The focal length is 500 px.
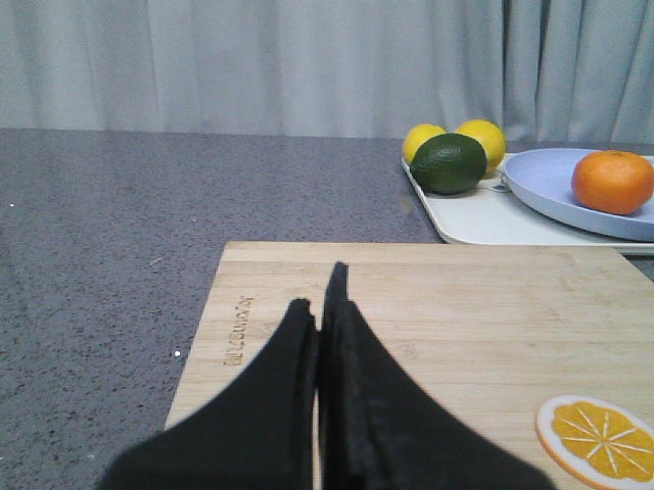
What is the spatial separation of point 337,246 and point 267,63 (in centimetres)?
41.5

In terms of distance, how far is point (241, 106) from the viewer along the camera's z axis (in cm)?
75.7

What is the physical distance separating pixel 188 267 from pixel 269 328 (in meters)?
0.12

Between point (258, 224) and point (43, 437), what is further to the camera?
point (258, 224)

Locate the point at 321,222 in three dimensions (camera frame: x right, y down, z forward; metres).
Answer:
(-0.007, 0.000, 0.497)

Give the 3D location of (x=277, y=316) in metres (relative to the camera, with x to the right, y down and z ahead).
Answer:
(-0.033, 0.062, 0.330)

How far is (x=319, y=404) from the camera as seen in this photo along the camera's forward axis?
0.379ft

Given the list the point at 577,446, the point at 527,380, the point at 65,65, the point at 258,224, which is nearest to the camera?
the point at 577,446

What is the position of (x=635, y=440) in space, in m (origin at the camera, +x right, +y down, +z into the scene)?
(0.146, 0.104, 0.239)

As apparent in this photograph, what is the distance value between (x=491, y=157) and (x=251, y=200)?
0.941ft

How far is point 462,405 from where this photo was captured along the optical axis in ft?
0.85

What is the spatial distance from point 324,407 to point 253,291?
251mm

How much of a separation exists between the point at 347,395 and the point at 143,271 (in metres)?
0.35

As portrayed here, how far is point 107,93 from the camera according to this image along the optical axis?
73.9cm

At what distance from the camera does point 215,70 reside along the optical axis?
0.73 m

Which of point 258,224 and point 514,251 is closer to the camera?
point 514,251

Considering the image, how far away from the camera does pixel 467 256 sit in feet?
1.34

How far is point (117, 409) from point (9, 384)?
6.9cm

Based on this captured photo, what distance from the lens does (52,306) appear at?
355 mm

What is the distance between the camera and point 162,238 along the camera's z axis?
45.6 centimetres

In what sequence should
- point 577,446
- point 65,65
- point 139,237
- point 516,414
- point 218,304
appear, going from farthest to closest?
point 65,65 → point 139,237 → point 218,304 → point 516,414 → point 577,446

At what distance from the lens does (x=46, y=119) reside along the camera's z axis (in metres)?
0.76

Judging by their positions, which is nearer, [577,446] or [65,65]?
[577,446]
